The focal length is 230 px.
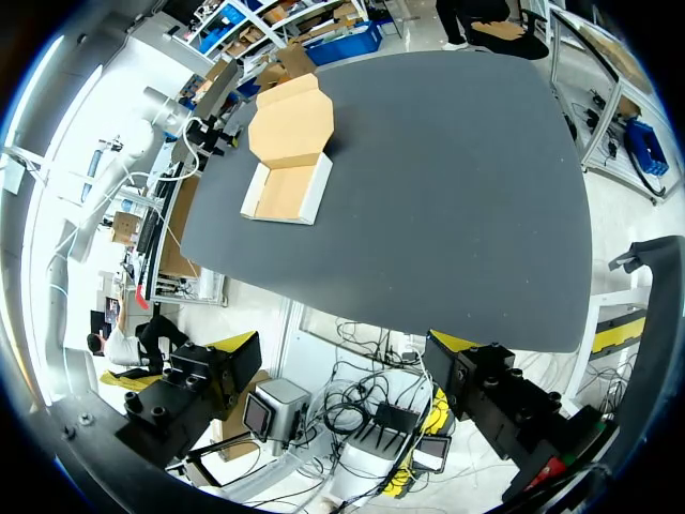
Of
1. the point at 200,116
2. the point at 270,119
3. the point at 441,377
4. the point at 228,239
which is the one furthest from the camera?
the point at 200,116

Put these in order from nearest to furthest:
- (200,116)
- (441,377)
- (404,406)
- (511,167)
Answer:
1. (441,377)
2. (511,167)
3. (404,406)
4. (200,116)

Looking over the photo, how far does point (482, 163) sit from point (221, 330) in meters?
2.01

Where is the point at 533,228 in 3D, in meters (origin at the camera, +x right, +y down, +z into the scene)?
(0.279, -0.043, 0.245)

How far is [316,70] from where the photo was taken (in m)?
1.90

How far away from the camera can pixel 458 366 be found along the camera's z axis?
0.08 meters

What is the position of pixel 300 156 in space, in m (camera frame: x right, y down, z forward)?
(-0.097, -0.217, 0.447)

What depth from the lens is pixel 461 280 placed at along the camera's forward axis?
28.8 centimetres

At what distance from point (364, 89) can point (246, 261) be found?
51.9 cm

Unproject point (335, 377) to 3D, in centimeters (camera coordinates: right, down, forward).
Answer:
(-4.8, 60.8, 103.0)

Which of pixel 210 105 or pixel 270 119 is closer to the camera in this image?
pixel 270 119

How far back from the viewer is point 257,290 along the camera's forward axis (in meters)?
1.50

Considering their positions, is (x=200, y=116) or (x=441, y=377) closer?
(x=441, y=377)

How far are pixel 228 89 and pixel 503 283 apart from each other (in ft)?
8.96

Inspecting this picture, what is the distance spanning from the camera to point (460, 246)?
0.974ft

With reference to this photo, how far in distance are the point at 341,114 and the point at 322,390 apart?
3.912 feet

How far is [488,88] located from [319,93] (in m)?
0.36

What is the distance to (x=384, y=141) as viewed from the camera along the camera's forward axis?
391mm

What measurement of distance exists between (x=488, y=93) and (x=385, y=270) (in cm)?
43.3

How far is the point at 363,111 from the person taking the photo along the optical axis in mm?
435

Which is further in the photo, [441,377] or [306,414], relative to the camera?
[306,414]

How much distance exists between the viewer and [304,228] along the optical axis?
434mm

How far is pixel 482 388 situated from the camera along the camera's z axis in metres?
0.06
